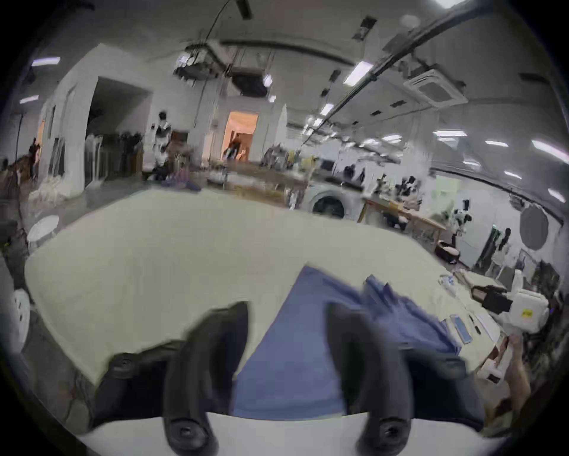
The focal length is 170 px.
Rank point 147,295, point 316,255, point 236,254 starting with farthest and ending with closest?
point 316,255 > point 236,254 > point 147,295

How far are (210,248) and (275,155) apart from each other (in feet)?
4.796

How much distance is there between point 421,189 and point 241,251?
765.5cm

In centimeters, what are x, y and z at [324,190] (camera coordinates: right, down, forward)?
(38.3, -37.5, 159.2)

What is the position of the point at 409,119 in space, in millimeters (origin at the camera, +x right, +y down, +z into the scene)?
(5416, -4739, 4988)

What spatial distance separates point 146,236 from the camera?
0.433 meters

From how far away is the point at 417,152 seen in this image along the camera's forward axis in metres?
4.881

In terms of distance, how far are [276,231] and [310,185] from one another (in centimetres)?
98.4

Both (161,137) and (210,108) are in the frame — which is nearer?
(161,137)

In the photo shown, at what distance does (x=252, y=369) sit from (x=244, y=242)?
16.47 inches

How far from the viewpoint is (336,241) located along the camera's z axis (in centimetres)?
81.2

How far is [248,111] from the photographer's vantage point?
526.3cm

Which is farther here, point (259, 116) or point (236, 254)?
point (259, 116)

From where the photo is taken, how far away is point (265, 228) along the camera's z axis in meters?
0.748

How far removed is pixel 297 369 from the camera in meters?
0.235

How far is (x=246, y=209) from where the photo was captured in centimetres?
91.1

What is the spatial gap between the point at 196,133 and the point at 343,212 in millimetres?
5798

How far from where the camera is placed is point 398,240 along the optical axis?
109.1 cm

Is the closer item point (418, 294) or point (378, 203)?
point (418, 294)

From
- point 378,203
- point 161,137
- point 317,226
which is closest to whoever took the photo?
point 317,226

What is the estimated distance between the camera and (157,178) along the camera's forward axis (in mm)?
2766

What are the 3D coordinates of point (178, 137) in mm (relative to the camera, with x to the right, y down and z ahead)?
(-3246, -2782, 3998)

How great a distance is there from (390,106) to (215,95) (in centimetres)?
781.6
